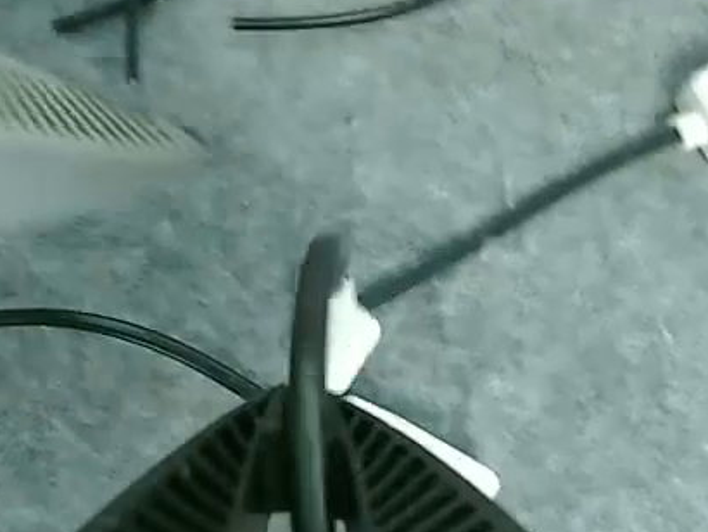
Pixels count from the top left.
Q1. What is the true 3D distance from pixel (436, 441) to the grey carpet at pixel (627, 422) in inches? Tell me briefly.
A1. approx 2.3 in

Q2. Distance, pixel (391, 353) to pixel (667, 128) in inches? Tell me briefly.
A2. 4.4 in

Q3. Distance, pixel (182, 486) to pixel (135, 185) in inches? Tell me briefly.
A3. Best guess: 2.2 in.

